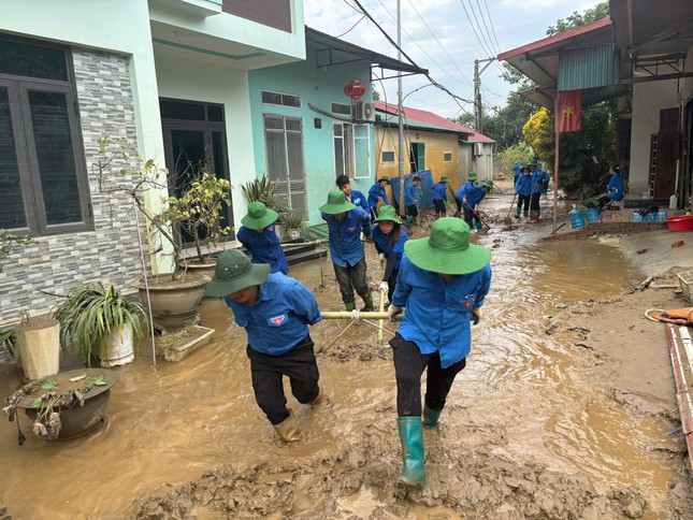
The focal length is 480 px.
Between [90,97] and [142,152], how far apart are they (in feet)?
2.72

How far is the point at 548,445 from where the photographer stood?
3.34 metres

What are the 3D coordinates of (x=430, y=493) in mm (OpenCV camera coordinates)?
(486, 1354, 2811)

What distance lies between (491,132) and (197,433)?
1634 inches

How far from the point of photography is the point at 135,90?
19.9ft

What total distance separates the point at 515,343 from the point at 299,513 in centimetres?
333

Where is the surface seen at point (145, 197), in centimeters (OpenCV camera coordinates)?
(-262, -82, 634)

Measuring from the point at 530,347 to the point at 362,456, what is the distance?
2.67m

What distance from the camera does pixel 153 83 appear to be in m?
6.25

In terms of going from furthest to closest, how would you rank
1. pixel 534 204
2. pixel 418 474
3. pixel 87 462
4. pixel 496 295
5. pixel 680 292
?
1. pixel 534 204
2. pixel 496 295
3. pixel 680 292
4. pixel 87 462
5. pixel 418 474

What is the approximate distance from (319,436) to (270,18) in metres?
7.03

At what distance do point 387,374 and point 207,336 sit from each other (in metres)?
2.23

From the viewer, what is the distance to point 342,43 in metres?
10.4

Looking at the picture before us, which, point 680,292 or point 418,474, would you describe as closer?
point 418,474

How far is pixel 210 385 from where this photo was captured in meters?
4.58

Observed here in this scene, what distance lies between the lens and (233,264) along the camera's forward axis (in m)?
2.94

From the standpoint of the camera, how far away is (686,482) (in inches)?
112

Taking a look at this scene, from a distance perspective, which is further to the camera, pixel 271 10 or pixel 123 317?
pixel 271 10

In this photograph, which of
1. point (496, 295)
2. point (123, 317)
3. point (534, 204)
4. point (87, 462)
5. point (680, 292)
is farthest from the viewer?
point (534, 204)

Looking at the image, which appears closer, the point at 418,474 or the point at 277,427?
the point at 418,474

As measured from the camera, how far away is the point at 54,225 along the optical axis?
547cm

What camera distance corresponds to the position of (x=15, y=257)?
16.6 ft

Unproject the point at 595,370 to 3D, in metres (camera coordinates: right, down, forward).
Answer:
(2.29, 1.01, 4.46)
